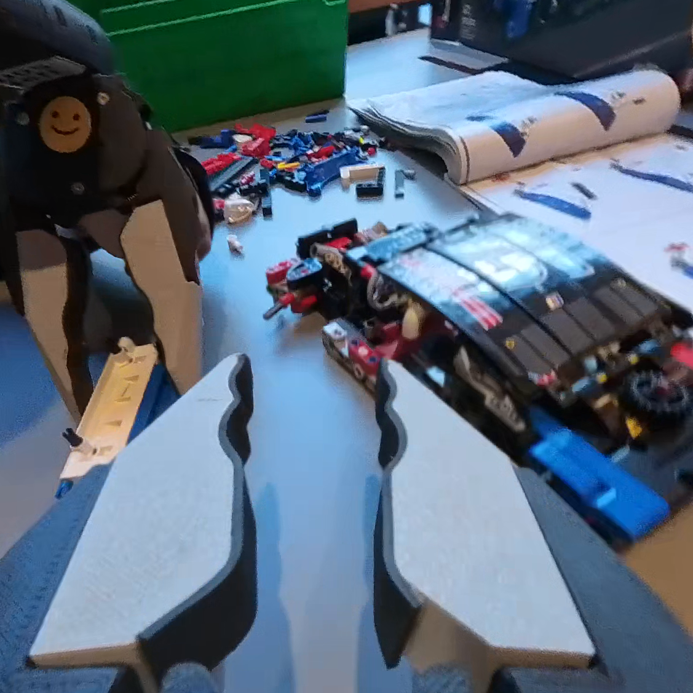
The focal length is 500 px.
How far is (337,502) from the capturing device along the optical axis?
205 mm

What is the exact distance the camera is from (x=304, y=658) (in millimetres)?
156

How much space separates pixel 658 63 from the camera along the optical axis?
530 millimetres

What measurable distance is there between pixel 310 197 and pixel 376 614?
0.42 m

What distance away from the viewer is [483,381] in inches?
6.85

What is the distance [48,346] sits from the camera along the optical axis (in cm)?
23.5

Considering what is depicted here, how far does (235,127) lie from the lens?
0.59 m

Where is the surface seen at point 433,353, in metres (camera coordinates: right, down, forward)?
(0.032, 0.004, 0.190)

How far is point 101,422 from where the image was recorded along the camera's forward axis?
9.09 inches

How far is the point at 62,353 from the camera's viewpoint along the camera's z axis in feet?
0.77

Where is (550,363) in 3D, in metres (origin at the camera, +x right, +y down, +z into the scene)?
(0.069, 0.008, 0.175)

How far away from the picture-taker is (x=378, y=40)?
916mm

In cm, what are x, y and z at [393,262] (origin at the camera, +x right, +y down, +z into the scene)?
(1.9, -3.3, 21.8)
